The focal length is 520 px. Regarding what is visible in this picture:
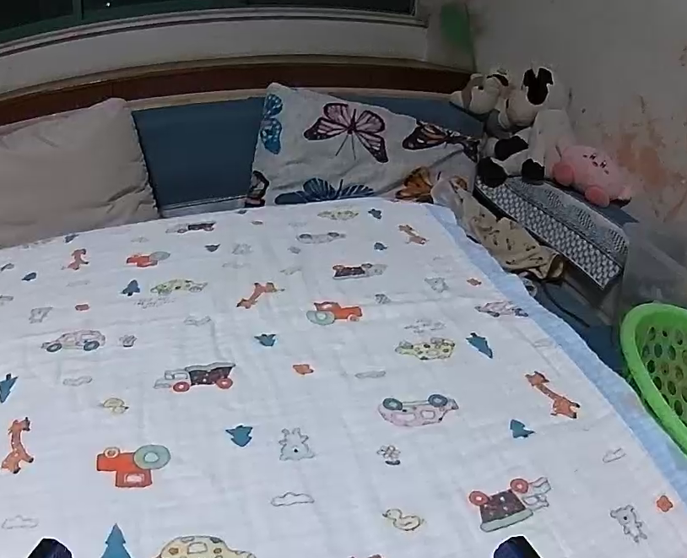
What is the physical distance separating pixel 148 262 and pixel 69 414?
231 mm

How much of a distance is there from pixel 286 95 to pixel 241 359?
1.055m

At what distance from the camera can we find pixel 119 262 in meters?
0.511

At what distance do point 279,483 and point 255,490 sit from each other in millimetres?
14

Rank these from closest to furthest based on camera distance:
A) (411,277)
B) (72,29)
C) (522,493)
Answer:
(522,493), (411,277), (72,29)

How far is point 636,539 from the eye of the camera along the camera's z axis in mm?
244

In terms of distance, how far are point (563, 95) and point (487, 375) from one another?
4.029ft

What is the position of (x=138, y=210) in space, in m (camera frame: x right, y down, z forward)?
(-0.473, -0.177, 1.162)

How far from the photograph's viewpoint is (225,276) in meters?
0.484

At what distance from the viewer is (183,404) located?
0.322 m

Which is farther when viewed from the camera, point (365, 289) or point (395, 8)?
point (395, 8)

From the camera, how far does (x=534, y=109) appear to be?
1332 millimetres

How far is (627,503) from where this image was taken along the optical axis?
269mm

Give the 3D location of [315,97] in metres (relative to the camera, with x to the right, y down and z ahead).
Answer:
(-0.061, -0.473, 1.290)

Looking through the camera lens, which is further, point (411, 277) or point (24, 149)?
point (24, 149)

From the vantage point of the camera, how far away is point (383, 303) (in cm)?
45.5

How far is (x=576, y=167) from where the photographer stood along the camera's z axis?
4.088 feet

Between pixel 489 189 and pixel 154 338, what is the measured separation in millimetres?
1221

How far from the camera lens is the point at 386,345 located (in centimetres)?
39.8

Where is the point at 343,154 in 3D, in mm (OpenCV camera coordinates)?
(4, -313, 1275)

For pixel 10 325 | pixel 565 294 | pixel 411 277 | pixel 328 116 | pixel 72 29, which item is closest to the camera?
pixel 10 325

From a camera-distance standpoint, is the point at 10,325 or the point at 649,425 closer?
the point at 649,425

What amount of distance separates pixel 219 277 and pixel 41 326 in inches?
6.75
